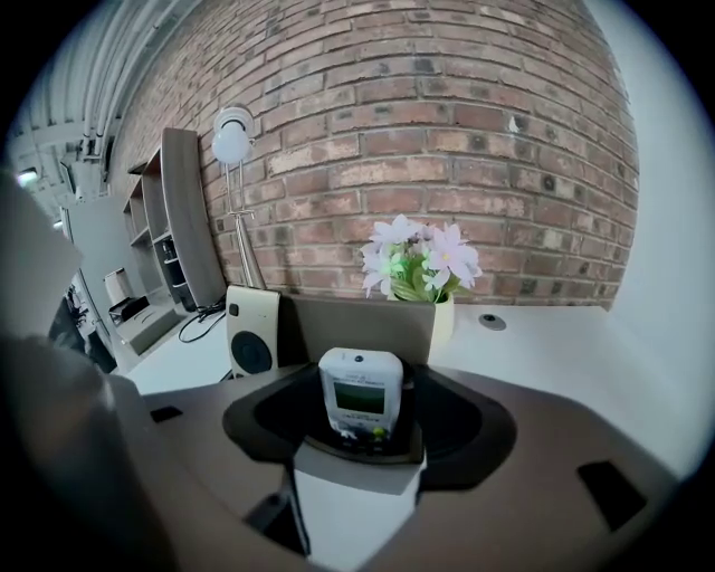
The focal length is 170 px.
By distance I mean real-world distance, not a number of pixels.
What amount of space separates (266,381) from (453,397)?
80 mm

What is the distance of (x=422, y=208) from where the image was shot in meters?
0.309

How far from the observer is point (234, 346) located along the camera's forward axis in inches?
3.97

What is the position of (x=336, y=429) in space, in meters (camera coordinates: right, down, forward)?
(-0.018, 0.105, 0.099)

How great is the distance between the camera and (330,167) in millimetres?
313

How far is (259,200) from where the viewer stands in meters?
0.381

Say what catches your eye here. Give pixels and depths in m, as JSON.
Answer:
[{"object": "white remote", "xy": [361, 394], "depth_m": 0.091}, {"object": "cream remote", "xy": [251, 330], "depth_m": 0.099}]

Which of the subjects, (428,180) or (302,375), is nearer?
(302,375)

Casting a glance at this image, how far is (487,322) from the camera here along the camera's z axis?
11.83 inches

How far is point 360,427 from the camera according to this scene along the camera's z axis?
9.6 cm

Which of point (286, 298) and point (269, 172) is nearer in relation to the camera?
point (286, 298)

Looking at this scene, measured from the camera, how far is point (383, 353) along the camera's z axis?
0.097m

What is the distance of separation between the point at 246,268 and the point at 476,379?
440 mm

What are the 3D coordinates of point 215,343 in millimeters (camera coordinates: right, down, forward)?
(-319, 129, 290)

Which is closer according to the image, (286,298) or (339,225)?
(286,298)

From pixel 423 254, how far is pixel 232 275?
0.628 meters

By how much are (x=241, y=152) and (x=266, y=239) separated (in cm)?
29.8

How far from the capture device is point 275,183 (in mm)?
353
